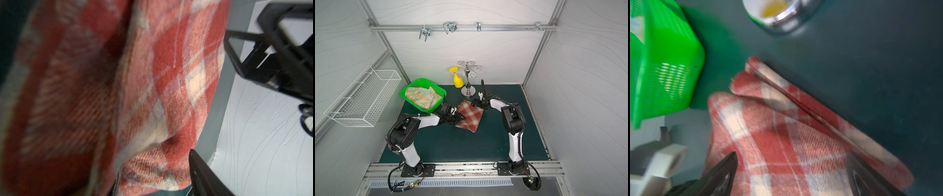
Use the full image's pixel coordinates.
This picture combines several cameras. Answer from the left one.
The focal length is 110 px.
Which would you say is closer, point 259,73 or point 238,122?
point 259,73

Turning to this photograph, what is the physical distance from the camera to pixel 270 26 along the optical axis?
8.5 cm

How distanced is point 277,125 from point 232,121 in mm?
154

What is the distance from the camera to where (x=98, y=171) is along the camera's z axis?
0.070 meters

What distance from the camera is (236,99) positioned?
53.4cm

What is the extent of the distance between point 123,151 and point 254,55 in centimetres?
22.6

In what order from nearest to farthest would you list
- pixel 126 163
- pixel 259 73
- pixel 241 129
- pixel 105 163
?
pixel 105 163
pixel 126 163
pixel 259 73
pixel 241 129

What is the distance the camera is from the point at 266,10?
0.083 metres

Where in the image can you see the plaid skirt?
[177,81]

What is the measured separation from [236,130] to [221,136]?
0.076 m

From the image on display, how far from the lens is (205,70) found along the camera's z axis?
130 mm

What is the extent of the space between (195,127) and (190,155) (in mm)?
64

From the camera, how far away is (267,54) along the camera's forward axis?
171mm

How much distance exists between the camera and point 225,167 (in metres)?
0.595

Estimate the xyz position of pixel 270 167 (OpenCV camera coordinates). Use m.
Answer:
(0.504, 0.297, 0.478)

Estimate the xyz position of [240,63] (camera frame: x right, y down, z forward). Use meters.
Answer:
(0.140, -0.048, 0.179)

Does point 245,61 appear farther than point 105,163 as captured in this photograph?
Yes

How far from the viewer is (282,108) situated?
43.8cm
